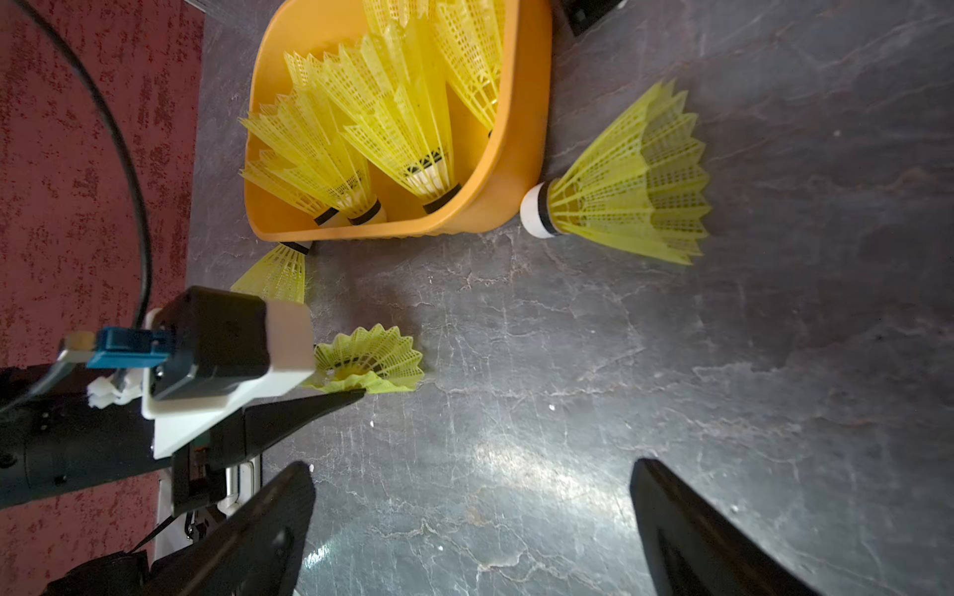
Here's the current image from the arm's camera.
Operator: move needed by the fingertips to reach the orange storage box near (x=498, y=164), gripper frame
(a) right 1.0cm, down 6.9cm and forward 8.6cm (b) right 1.0cm, up 6.9cm and forward 8.6cm
Robot: (b) right 1.0cm, up 6.9cm and forward 8.6cm
Operator: from the fingertips, is the stray shuttlecock near (x=273, y=280) under 10cm away
(a) Yes (b) No
Robot: (b) No
